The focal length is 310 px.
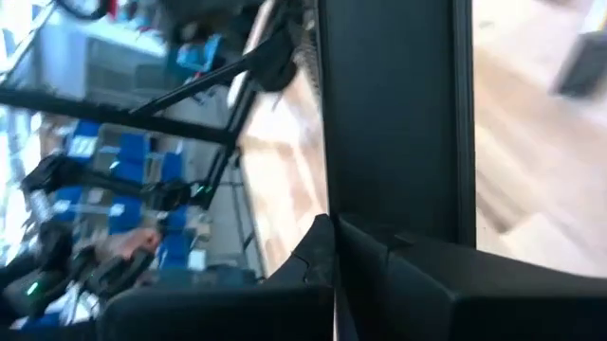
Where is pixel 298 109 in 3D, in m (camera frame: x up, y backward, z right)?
(0.106, -0.516, -0.011)

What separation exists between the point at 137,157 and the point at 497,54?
4828 millimetres

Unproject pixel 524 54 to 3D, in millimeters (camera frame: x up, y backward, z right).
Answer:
(87, -223, 161)

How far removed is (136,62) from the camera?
3227 millimetres

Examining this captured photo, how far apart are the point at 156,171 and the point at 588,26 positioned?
5035mm

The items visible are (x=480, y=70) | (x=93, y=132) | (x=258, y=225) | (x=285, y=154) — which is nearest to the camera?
(x=480, y=70)

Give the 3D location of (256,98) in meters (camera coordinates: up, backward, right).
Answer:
(0.167, -0.691, -0.109)

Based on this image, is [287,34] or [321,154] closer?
[321,154]

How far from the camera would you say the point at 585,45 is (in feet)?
0.609

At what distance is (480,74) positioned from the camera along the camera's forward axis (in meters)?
0.250

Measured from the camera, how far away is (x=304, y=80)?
0.505 m

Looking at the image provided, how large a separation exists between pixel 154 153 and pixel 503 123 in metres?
5.068

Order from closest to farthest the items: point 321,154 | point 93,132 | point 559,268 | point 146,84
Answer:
point 559,268, point 321,154, point 146,84, point 93,132

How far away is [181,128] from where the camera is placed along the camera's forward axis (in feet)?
2.299

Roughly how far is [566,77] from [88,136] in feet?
16.186

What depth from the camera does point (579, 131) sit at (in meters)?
0.190

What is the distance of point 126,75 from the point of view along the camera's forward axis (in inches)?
127.43

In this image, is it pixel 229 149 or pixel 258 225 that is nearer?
pixel 258 225

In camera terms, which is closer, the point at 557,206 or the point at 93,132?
the point at 557,206

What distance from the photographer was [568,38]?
0.660 feet

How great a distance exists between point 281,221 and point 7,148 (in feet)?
13.230

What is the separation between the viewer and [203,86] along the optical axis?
0.635m

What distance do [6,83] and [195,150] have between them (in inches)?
176.33
